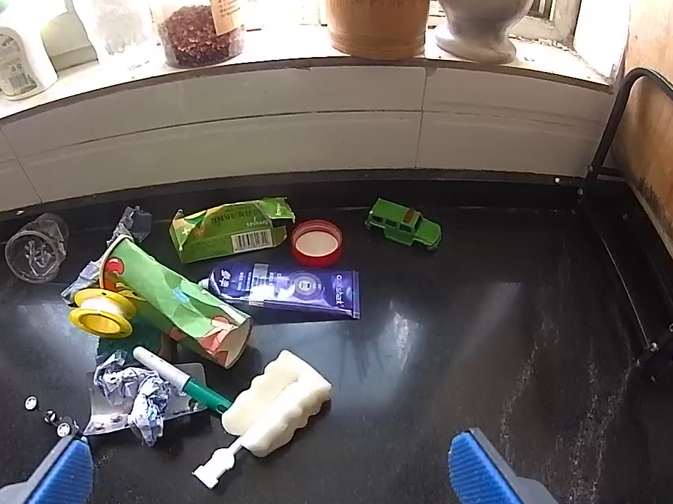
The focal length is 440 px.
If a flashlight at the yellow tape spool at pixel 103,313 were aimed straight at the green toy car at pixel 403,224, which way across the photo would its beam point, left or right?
right
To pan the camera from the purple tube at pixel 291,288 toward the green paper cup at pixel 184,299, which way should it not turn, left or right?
right
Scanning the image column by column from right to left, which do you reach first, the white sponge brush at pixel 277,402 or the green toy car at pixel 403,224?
the green toy car
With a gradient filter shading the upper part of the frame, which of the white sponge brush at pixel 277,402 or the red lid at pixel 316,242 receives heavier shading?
the red lid
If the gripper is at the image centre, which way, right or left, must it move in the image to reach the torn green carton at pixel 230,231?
left
